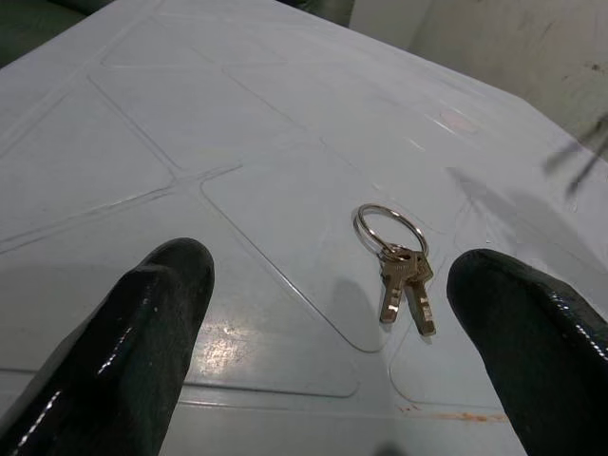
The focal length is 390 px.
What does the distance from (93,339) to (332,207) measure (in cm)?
15.1

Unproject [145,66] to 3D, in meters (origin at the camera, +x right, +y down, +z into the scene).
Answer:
(-0.111, -0.109, 0.257)

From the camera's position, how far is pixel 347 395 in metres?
0.121

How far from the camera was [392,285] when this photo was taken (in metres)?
0.166

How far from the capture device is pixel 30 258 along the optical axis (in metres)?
0.116

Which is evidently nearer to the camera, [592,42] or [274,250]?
[274,250]

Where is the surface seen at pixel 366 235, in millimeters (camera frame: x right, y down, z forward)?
(28, 3, 193)

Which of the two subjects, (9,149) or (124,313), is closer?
(124,313)

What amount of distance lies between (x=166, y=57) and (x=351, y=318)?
0.241 metres

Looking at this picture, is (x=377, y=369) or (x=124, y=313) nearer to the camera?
(x=124, y=313)

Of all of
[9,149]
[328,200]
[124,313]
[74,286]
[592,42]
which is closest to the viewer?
[124,313]

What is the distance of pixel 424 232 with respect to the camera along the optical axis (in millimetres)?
218

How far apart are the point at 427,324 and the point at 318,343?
1.97 inches

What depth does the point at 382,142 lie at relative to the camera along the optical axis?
308mm

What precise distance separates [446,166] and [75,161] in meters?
0.266

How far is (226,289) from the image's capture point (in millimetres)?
135

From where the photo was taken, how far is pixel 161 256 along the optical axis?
8.7 cm

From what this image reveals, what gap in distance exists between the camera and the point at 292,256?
0.528ft

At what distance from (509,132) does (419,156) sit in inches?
11.40

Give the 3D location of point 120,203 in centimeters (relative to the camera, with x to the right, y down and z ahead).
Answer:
(-7.4, -1.0, 14.8)

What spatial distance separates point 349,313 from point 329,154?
13.1 cm

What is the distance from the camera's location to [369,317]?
5.92 inches

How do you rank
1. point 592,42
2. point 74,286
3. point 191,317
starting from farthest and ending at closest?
point 592,42
point 74,286
point 191,317
